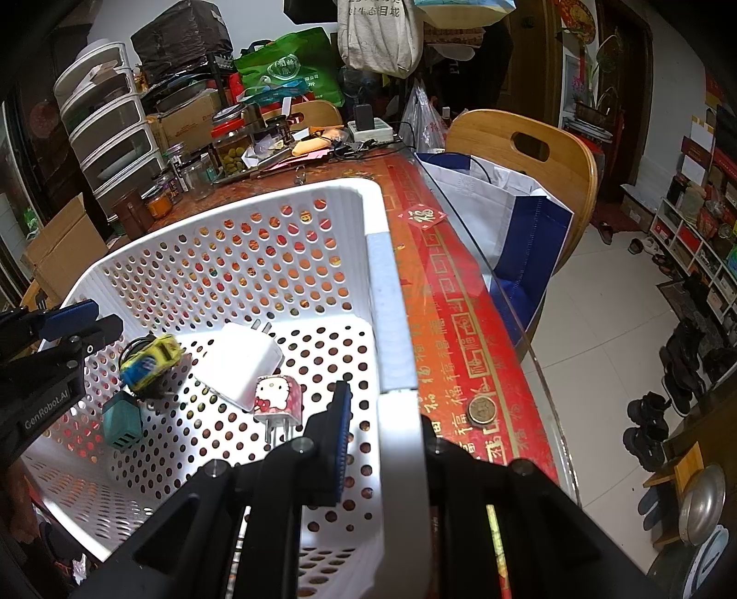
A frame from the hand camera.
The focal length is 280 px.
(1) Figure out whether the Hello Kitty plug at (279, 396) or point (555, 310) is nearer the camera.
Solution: The Hello Kitty plug at (279, 396) is nearer the lens.
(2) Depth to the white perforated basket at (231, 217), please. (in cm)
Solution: Maybe 17.4 centimeters.
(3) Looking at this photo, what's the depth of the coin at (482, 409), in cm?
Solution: The camera is 18.3 centimeters from the coin at (482, 409).
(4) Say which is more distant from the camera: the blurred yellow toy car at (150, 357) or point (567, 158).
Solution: I'd go with point (567, 158).
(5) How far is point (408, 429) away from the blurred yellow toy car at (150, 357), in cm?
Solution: The distance is about 23.5 centimeters.
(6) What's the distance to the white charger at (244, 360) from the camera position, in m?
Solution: Somewhere near 0.192 meters.
